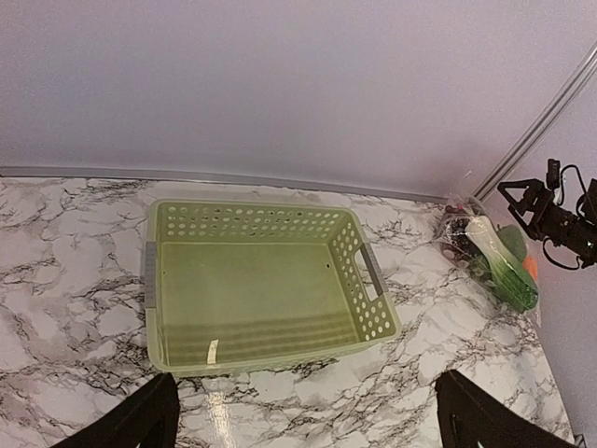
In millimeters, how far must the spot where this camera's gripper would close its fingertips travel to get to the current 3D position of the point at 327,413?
318

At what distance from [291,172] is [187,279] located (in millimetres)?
301

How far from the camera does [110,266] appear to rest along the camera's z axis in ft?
1.205

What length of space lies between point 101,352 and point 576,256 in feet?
3.013

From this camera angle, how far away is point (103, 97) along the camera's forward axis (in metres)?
0.376

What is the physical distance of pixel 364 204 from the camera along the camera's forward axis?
63.4cm

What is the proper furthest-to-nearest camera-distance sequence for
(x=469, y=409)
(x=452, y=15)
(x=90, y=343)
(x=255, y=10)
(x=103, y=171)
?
1. (x=103, y=171)
2. (x=452, y=15)
3. (x=255, y=10)
4. (x=90, y=343)
5. (x=469, y=409)

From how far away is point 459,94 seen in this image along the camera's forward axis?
0.528m

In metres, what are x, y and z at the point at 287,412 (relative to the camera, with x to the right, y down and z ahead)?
(-0.020, 0.220, 0.340)

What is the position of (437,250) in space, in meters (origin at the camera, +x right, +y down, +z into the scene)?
(0.284, 0.043, 0.635)

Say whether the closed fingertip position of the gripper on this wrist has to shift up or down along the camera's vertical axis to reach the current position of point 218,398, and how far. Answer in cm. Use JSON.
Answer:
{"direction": "down", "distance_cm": 14.2}

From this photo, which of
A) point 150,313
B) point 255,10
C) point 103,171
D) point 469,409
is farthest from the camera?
point 103,171

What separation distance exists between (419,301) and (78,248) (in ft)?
1.816

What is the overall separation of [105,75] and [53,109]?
111 millimetres

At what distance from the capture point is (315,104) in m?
0.493

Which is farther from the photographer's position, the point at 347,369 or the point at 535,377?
the point at 535,377

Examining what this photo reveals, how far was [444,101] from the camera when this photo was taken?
0.538 meters

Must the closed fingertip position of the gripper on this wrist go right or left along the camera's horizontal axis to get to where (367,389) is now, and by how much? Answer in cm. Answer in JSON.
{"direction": "right", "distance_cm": 8.5}

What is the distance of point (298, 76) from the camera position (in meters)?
0.443

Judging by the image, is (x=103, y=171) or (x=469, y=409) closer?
(x=469, y=409)

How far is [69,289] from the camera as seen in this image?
32.4 cm

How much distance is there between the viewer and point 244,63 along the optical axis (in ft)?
1.334

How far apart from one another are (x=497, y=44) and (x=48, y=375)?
2.794 ft

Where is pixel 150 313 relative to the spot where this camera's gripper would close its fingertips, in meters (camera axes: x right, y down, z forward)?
(-0.152, 0.028, 0.184)

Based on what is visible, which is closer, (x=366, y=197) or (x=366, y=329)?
(x=366, y=329)

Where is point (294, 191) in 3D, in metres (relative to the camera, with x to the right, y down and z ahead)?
(-0.019, -0.072, 0.584)

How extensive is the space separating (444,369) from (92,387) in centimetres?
51.0
